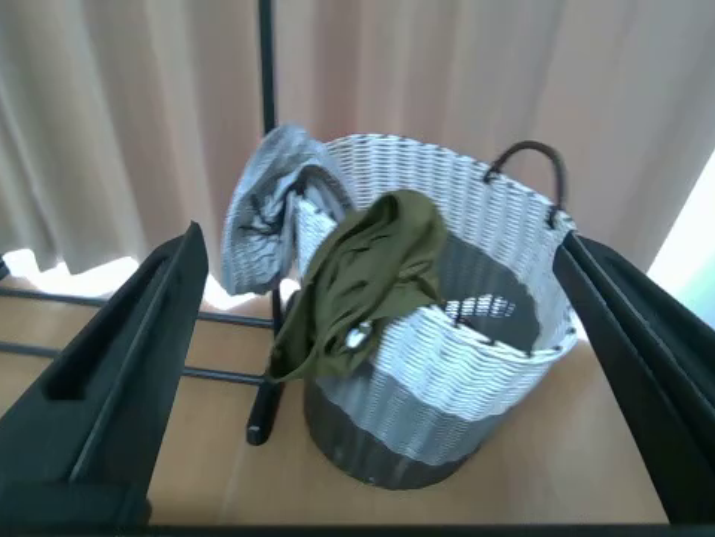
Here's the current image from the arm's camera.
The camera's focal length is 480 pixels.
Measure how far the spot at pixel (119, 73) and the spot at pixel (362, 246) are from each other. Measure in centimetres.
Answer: 65.0 cm
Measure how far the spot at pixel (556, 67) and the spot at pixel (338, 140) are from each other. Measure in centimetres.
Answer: 40.7 cm
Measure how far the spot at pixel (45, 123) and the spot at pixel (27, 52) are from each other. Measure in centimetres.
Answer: 12.9 cm
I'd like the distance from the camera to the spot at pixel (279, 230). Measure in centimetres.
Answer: 63.2 cm
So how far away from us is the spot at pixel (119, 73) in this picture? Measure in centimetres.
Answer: 84.4 cm
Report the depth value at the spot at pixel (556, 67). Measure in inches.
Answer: 33.7 in
